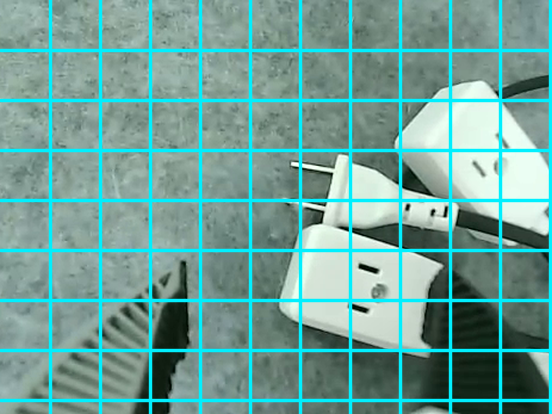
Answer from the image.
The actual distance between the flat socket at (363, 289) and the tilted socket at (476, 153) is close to 2.1 inches.
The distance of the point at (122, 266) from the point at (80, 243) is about 0.6 inches.
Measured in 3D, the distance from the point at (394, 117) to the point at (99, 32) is 4.2 inches.
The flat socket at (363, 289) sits 6.4 inches from the camera.
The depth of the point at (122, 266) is 6.7 inches.
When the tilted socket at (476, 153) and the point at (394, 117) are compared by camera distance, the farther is the point at (394, 117).
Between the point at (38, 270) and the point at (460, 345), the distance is 5.0 inches.
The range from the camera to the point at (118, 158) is 6.8 inches.
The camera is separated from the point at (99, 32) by 7.0 inches.
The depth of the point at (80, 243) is 6.6 inches.
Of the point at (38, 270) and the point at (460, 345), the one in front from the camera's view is the point at (460, 345).
